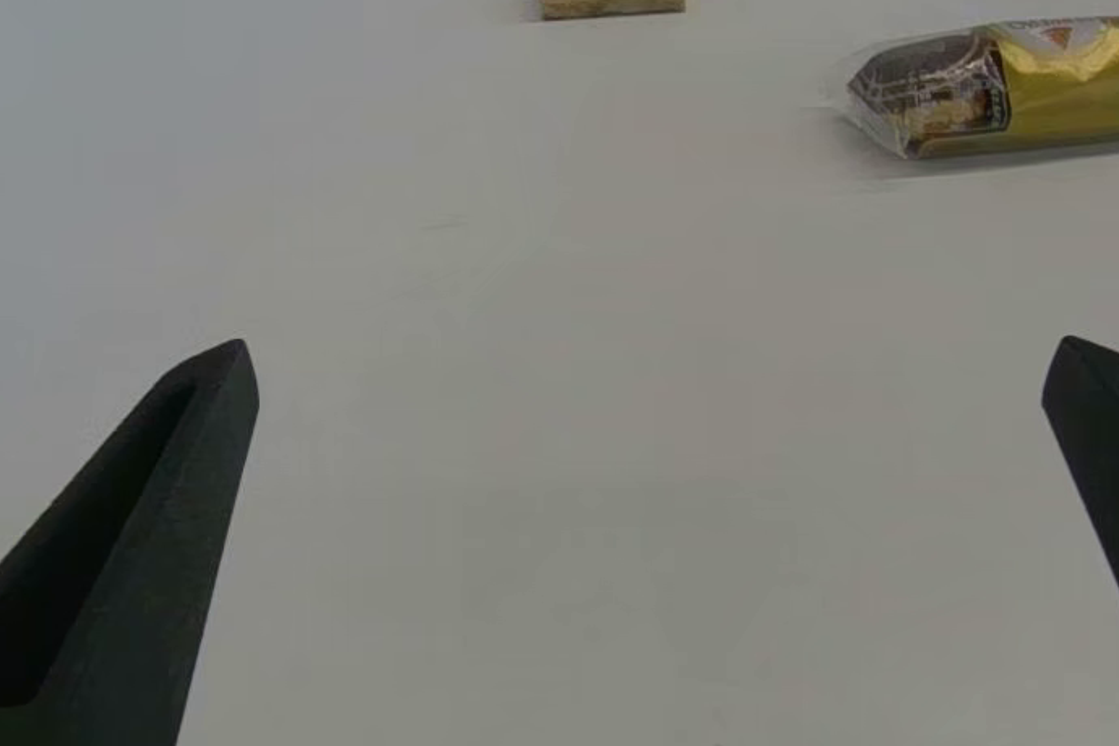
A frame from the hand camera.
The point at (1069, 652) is 0 inches above the work surface.
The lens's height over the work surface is 7 inches.
